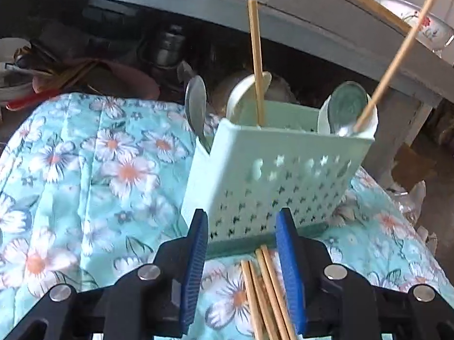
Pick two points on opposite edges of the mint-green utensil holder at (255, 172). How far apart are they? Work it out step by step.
Real size ≈ 15.1 cm
Edge pixels: (270, 243), (285, 103)
Size in pixels = √((285 - 270)² + (243 - 103)²) = 141 px
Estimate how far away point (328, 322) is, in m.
0.065
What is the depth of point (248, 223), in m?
0.277
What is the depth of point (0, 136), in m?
0.444
